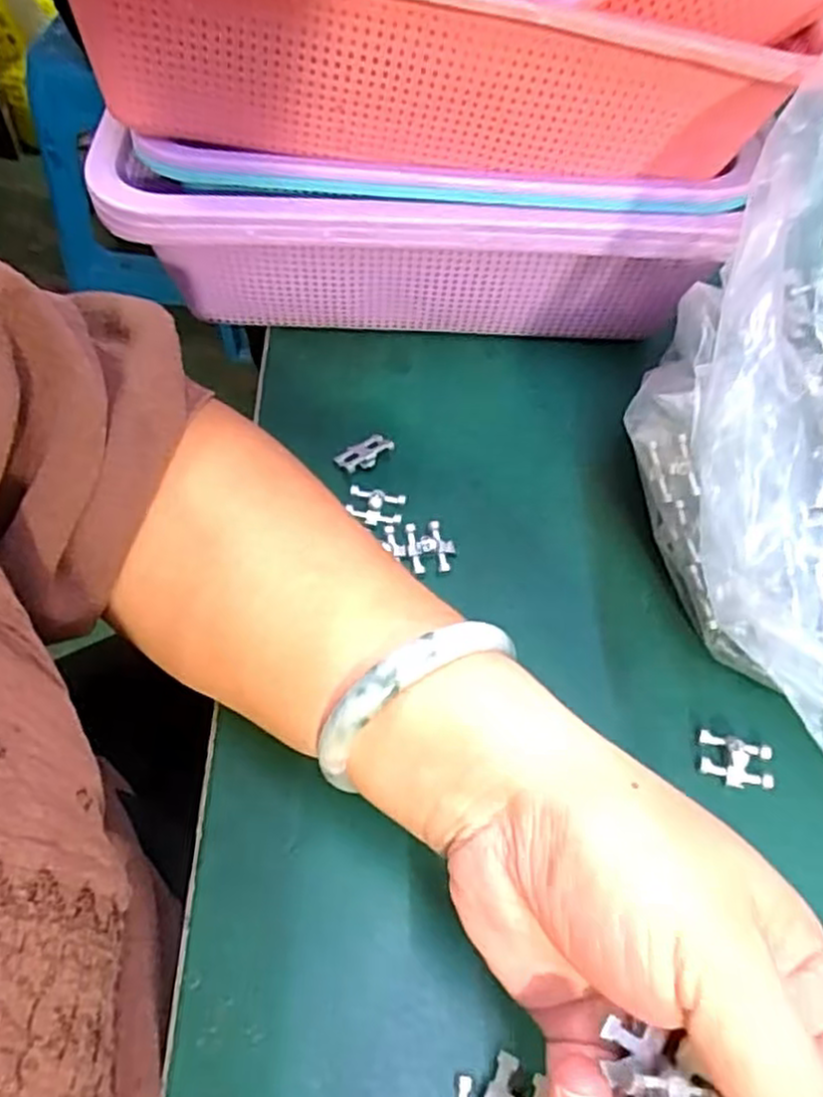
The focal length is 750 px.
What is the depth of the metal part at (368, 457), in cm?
33.6
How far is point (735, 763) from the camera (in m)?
0.264
